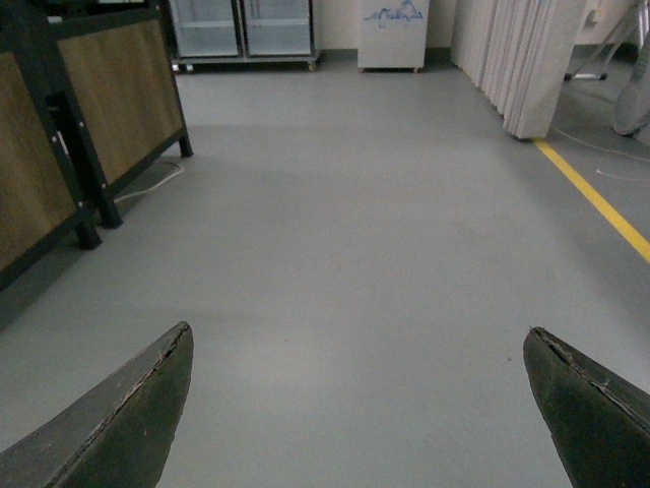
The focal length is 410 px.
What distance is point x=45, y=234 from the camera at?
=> About 1.087 m.
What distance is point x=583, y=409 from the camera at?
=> About 0.079 m.
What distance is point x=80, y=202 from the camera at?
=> About 1.209 m.
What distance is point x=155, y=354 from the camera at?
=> About 0.083 m.
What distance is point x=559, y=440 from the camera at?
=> About 0.086 m.
